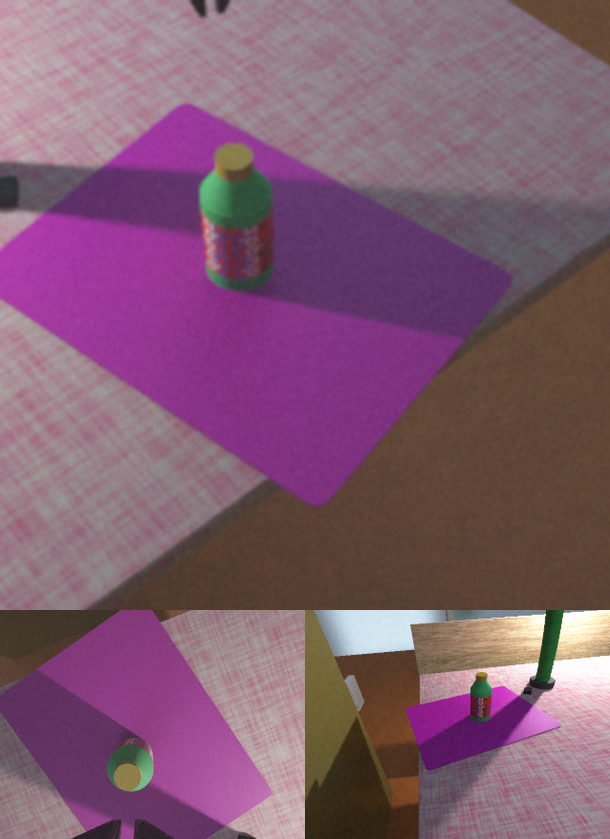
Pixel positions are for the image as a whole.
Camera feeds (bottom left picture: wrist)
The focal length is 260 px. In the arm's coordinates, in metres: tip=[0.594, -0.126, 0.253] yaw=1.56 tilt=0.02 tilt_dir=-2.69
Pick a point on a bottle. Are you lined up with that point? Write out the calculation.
Bottle: at (131, 765)
Going straight down, the gripper lands at: (140, 760)
Error right in the picture ≈ -0.009 m
Error up in the picture ≈ 0.000 m
Picture right, in the arm's axes = (cos(yaw), sin(yaw)) = (cos(1.56), sin(1.56)) = (0.011, 1.000)
Picture up, in the arm's axes = (-sin(yaw), cos(yaw)) = (-1.000, 0.011)
Move = error right × picture right + error up × picture up = -0.009 × (0.011, 1.000) + 0.000 × (-1.000, 0.011) = (0.000, -0.009) m
New position = tip + move = (0.594, -0.126) + (0.000, -0.009) = (0.594, -0.135) m
Distance to move = √(0.000² + (-0.009)²) = 0.009 m
Lined up (within 0.02 m)? 0.009 < 0.02, so yes
